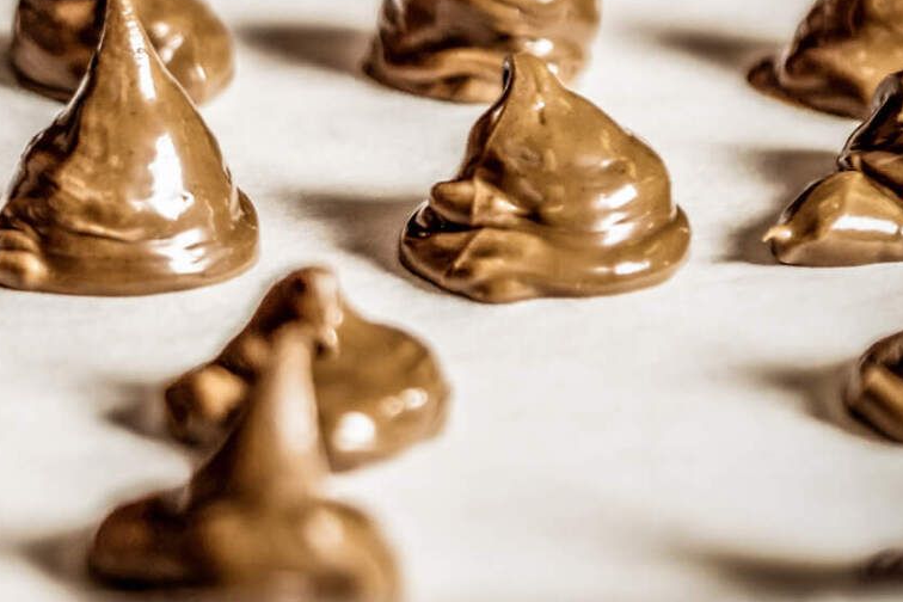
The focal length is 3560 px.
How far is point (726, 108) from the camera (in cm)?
49.1
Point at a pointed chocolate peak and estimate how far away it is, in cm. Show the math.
Pixel: (270, 440)
Opposite edges: (245, 501), (307, 338)
Size in pixels = √((307 - 245)² + (501 - 338)²) = 174 px
Physical size ≈ 1.9 cm
Distance = focal length × physical size / size in pixels = 3560 × 1.9 / 174 = 38.9 cm
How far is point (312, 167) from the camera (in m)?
0.475
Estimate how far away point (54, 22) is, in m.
0.496
